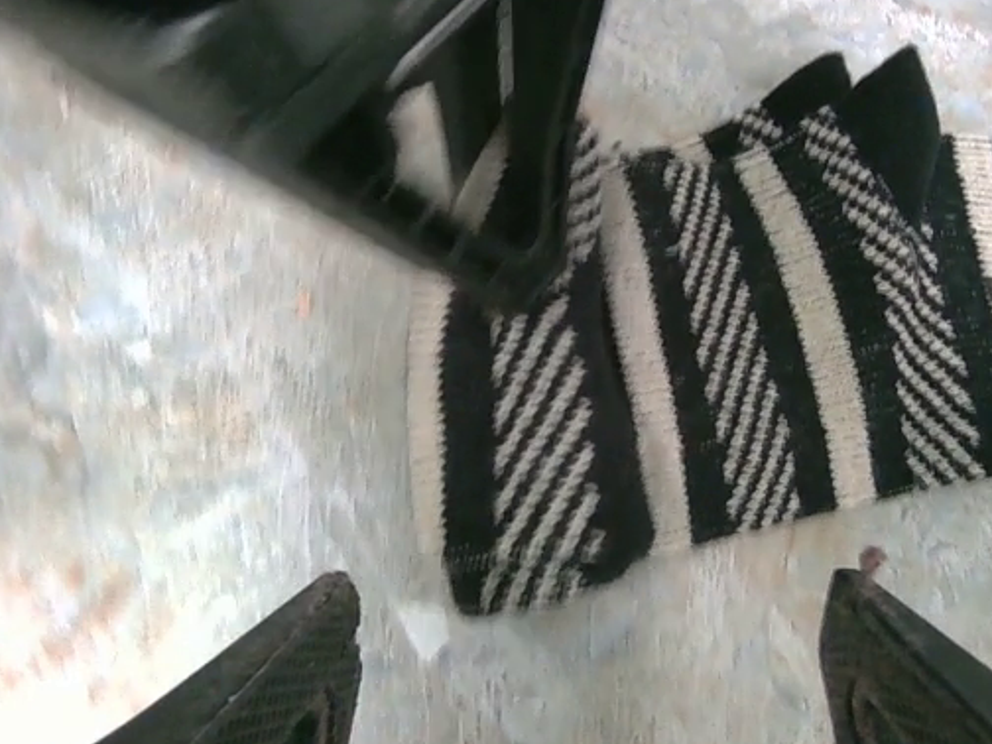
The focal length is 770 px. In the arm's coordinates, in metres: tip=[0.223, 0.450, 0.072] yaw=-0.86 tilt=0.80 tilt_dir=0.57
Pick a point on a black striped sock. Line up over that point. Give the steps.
Black striped sock: pixel (784, 355)
Where the gripper would land: (547, 611)
Error right in the picture: about 0.052 m
Error up in the picture: about 0.053 m
Picture right, in the arm's axes = (cos(yaw), sin(yaw)) = (cos(-0.86), sin(-0.86)) = (0.652, -0.758)
Picture up, in the arm's axes = (-sin(yaw), cos(yaw)) = (0.758, 0.652)
Move = error right * picture right + error up * picture up = 0.052 * (0.652, -0.758) + 0.053 * (0.758, 0.652) = (0.074, -0.005) m
New position = tip + move = (0.223, 0.450) + (0.074, -0.005) = (0.297, 0.445) m
Distance to move = sqrt(0.074^2 + (-0.005)^2) = 0.074 m
Lined up to begin with (within 0.02 m)? 0.074 >= 0.02, so no
